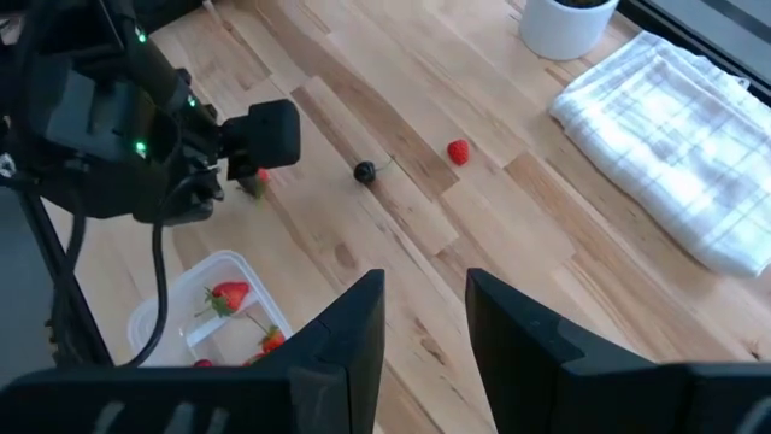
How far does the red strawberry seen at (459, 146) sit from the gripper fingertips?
about 0.348 m
